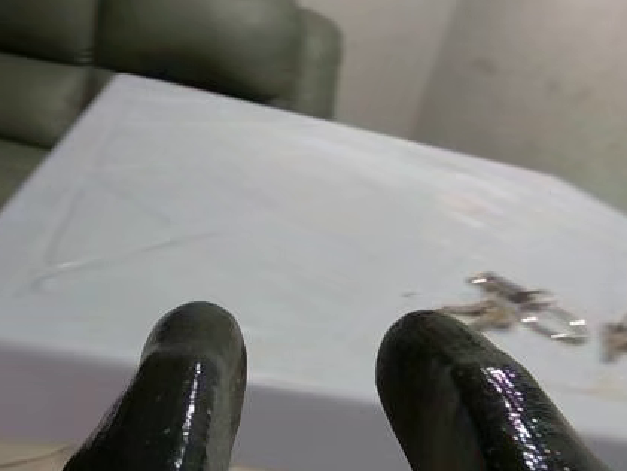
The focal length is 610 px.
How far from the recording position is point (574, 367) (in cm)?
34.5

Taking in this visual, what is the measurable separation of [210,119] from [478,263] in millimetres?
389

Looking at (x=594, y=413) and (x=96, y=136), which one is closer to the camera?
(x=594, y=413)

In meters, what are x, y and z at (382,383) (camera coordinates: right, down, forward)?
(0.012, 0.026, 0.104)

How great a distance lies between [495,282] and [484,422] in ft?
1.30

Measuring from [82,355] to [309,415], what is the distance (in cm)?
8.8

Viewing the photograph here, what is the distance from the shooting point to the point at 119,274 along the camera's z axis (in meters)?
0.28

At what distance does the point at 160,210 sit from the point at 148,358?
1.063 ft

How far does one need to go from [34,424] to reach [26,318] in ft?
0.14

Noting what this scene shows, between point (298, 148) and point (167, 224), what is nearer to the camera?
point (167, 224)

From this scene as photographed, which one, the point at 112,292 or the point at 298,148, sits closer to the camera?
the point at 112,292

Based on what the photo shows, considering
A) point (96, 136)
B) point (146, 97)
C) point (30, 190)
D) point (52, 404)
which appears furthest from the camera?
point (146, 97)

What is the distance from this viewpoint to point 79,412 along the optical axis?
20.2 cm

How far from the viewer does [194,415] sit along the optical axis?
0.213ft

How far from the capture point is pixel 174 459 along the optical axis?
0.192 feet

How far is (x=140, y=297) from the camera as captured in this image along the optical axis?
0.27 m

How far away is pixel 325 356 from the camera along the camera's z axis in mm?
269

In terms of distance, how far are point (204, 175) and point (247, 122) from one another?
274mm

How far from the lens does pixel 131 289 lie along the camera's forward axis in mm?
272

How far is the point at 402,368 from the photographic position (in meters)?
0.09

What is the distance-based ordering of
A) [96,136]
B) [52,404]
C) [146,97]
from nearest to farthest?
[52,404], [96,136], [146,97]

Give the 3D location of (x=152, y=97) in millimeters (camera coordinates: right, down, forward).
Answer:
(-194, -166, 726)

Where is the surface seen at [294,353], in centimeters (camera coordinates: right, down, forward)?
(-0.8, 5.2, 26.2)
